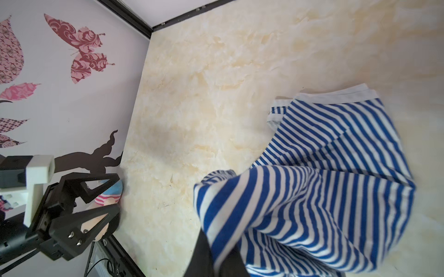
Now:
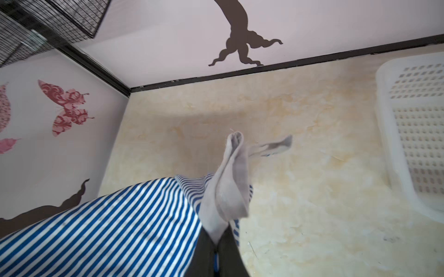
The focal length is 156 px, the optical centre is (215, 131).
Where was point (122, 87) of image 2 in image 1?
[142, 27]
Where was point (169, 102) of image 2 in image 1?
[192, 39]
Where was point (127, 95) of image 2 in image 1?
[149, 37]
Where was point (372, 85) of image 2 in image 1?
out of view
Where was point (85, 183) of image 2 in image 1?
[114, 134]
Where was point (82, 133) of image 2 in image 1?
[104, 81]
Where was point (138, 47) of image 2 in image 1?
out of view
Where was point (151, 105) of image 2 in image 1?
[171, 46]
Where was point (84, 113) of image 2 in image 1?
[103, 58]
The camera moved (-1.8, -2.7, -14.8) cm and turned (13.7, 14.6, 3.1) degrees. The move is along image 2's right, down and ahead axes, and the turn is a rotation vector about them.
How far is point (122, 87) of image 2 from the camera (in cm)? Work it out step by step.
Match in image 1: (142, 27)
Lens distortion: small, but non-square pixels can throw off triangulation
Depth ≈ 74.8 cm
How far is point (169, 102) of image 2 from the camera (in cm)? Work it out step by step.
Match in image 1: (192, 39)
Lens distortion: small, but non-square pixels can throw off triangulation
Depth ≈ 62.6 cm
